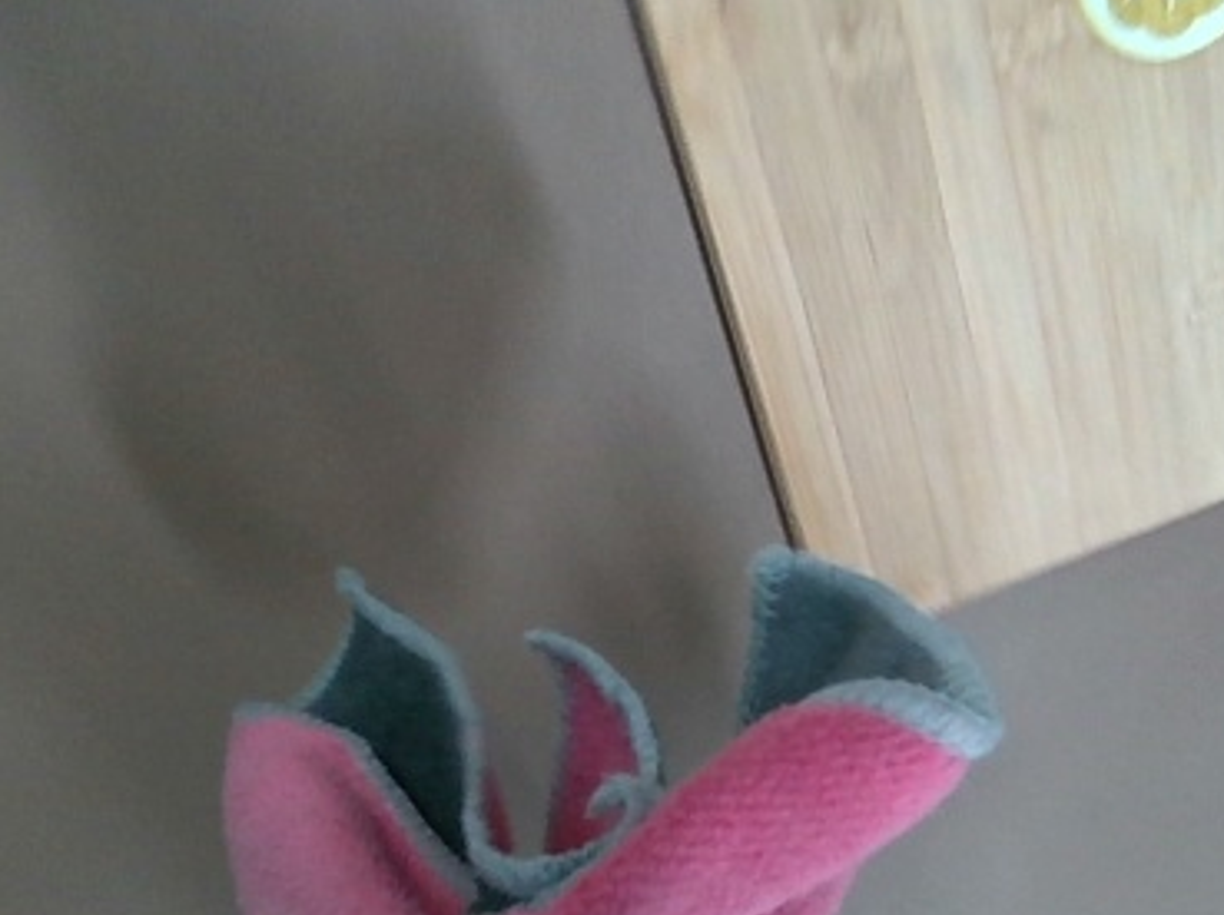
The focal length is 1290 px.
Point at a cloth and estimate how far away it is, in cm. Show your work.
Pixel: (562, 863)
Edges: (228, 864), (966, 774)
Apparent size = √((966 - 228)² + (864 - 774)²) = 743 px
Actual size ≈ 9.9 cm
Distance from the camera = focal length × actual size / apparent size = 1290 × 9.9 / 743 = 17.2 cm
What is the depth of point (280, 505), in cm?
36.6
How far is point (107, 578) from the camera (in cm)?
36.5
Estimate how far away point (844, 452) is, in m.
0.39
